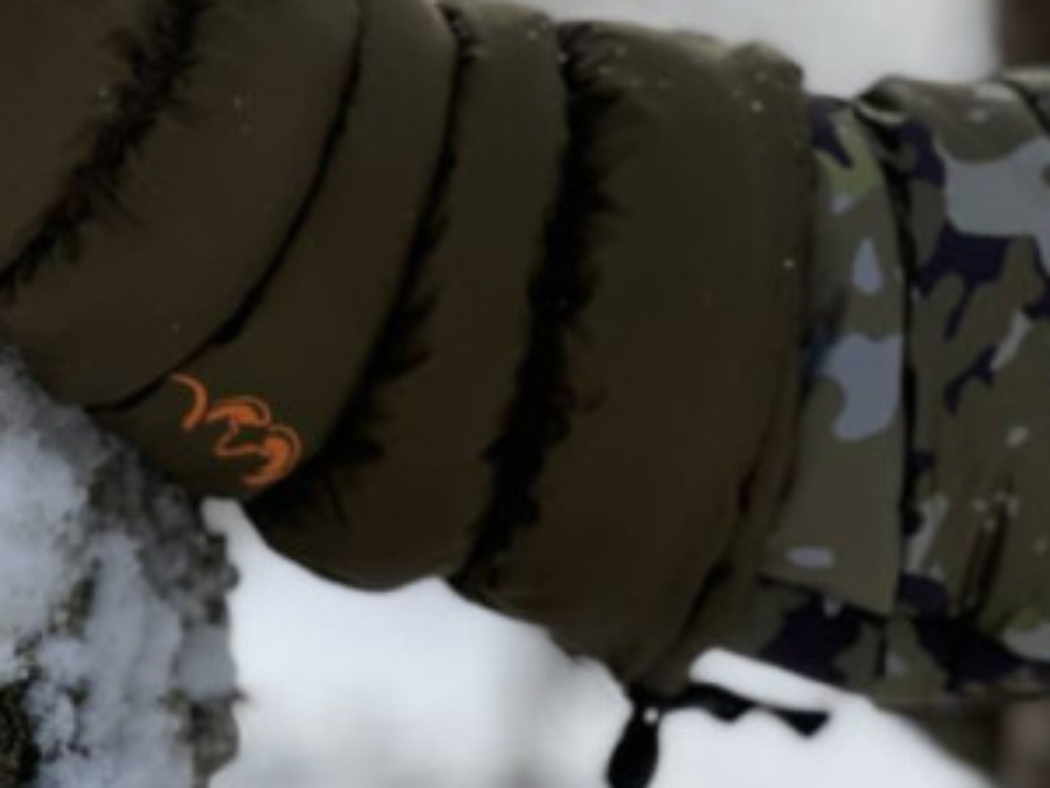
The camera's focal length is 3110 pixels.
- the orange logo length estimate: 3.4 cm
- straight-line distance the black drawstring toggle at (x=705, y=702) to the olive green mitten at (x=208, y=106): 22.5 cm
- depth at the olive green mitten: 66.8 cm
